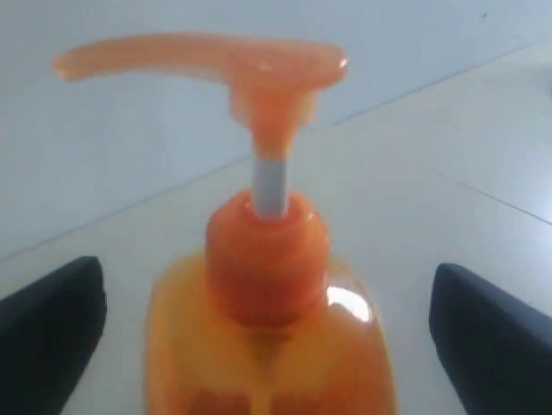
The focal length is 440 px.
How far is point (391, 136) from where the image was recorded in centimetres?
65.5

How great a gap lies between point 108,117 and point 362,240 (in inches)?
10.93

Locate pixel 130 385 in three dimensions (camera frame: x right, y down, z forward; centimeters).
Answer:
(-10.3, 12.6, 32.1)

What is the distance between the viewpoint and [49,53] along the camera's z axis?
1.115 ft

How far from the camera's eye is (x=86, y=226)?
0.448m

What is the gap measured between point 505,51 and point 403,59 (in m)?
0.431

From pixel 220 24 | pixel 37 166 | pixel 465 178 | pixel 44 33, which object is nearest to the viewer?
pixel 44 33

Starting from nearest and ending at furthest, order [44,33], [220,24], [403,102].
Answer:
[44,33]
[220,24]
[403,102]

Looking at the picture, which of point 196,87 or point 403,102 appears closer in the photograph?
point 196,87

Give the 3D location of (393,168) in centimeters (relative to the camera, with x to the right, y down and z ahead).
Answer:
(15.7, -5.2, 58.3)

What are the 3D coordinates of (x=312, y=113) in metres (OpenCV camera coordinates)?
(0.052, -0.132, 0.613)

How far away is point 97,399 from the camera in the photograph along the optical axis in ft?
1.021

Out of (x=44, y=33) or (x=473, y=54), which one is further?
(x=473, y=54)

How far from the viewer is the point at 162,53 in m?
0.402

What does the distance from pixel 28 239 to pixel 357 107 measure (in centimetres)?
48.9

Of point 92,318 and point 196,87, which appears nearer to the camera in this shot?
point 92,318

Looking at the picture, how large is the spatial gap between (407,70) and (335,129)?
7.42 inches

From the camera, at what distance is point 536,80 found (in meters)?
0.885

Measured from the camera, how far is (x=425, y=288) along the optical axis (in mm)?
414

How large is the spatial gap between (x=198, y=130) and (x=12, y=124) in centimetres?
18.5

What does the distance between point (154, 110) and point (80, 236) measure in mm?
144

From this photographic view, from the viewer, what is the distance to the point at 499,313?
9.1 cm

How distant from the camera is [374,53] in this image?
64.8cm
